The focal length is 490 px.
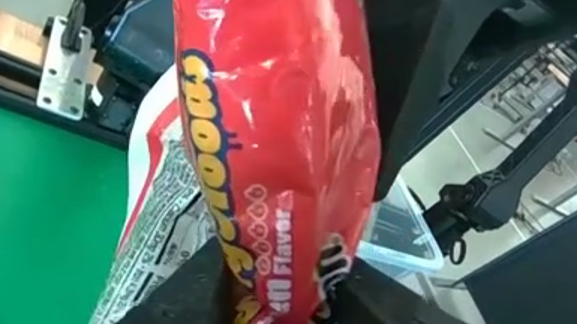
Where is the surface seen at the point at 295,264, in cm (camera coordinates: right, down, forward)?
(0.1, 1.7, 8.0)

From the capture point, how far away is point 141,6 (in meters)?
0.457

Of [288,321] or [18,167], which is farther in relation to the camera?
[18,167]

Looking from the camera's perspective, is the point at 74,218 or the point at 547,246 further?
the point at 547,246

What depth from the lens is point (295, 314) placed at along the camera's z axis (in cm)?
8.2

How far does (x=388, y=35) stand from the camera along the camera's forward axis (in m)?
0.138

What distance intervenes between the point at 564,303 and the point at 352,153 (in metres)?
2.563

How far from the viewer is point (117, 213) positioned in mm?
483

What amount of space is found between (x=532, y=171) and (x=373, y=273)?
2.700 feet

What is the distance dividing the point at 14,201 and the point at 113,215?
0.097 meters

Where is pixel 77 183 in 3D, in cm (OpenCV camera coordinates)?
(-21.6, 2.2, 47.3)

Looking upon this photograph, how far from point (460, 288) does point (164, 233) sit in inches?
109.50

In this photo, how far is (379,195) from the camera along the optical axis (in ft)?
0.389

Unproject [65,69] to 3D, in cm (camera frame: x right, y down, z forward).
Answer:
(-26.4, -10.9, 54.8)

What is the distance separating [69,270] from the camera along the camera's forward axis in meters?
0.406

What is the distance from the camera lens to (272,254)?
0.257 feet

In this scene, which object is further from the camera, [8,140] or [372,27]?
[8,140]

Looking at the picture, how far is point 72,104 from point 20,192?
13.4cm

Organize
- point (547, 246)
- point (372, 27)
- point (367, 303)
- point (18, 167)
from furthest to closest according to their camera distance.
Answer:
point (547, 246) > point (18, 167) > point (372, 27) > point (367, 303)

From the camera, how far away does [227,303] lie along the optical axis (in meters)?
0.082

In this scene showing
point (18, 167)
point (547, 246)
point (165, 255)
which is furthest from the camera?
point (547, 246)

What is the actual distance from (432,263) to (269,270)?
50.8 cm

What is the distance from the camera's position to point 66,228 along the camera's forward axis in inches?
17.00
